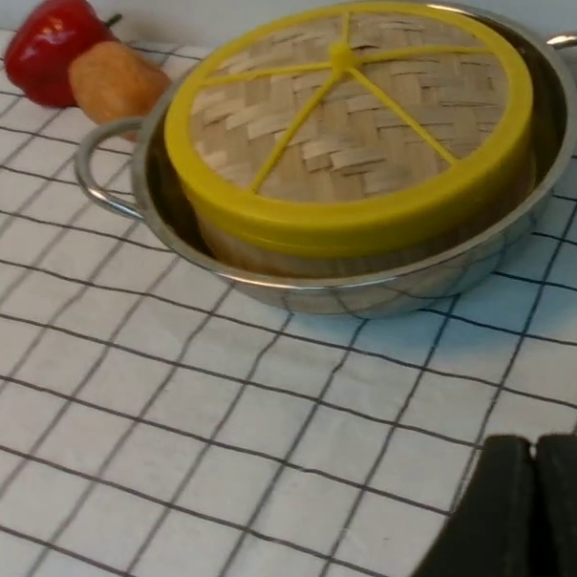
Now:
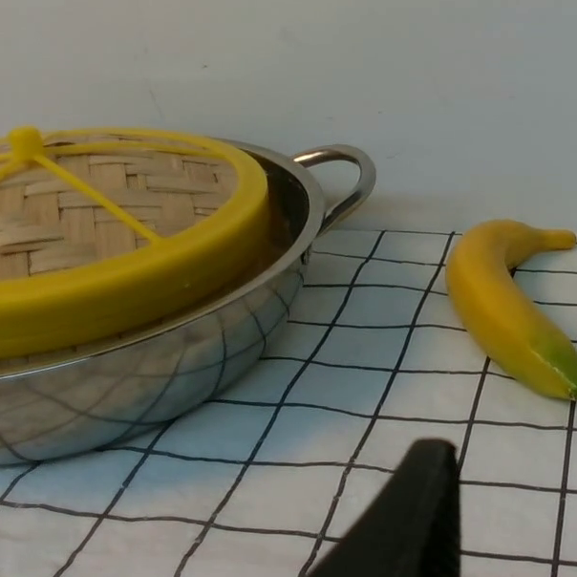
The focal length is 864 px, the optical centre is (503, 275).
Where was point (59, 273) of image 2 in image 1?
[388, 196]
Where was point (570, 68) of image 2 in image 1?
out of view
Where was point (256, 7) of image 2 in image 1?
out of view
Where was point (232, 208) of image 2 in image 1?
[508, 123]
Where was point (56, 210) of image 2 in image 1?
[375, 130]
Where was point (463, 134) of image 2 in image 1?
out of view
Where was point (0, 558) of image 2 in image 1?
[359, 395]
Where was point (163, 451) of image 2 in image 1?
[459, 316]
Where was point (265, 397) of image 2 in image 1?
[531, 274]
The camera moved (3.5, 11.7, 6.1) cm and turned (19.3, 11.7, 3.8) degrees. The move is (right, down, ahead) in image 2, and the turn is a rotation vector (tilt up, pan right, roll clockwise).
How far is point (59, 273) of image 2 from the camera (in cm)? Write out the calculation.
In image 1: (388, 196)
Lens distortion: small
Without the rotation = (388, 196) rotated by (-19.3, -11.7, -3.8) degrees = (198, 511)
Disparity in y = 511 - 273 = 238 px
Pixels from centre = 511 - 275 = 236 px
Depth = (focal length * move down - pixels from centre * move ahead) / disparity = (864 * 11.7 - 236 * 6.1) / 238 = (10108.8 - 1439.6) / 238 = 8669.2 / 238 = 36.4 cm
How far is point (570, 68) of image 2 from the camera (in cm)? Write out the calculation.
In image 1: out of view, so can't triangulate
Depth by eye: about 54.7 cm
